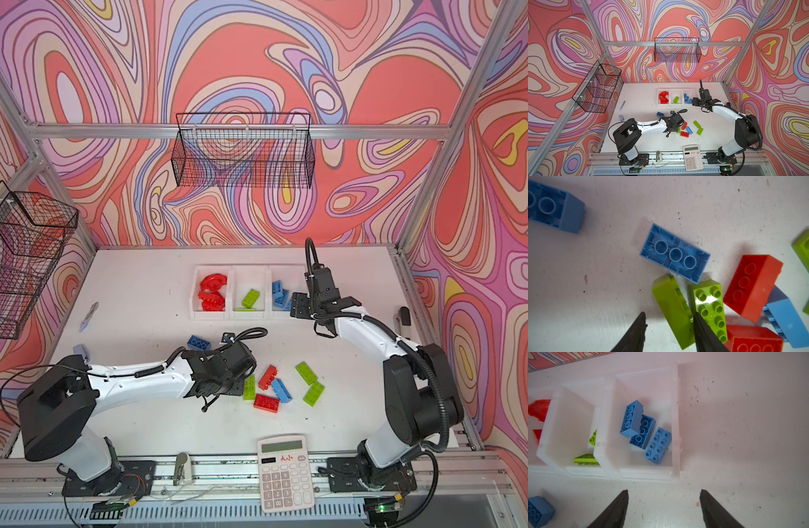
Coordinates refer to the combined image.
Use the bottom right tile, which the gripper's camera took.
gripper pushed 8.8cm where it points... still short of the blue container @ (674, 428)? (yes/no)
No.
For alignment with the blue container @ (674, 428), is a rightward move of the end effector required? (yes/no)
Yes.
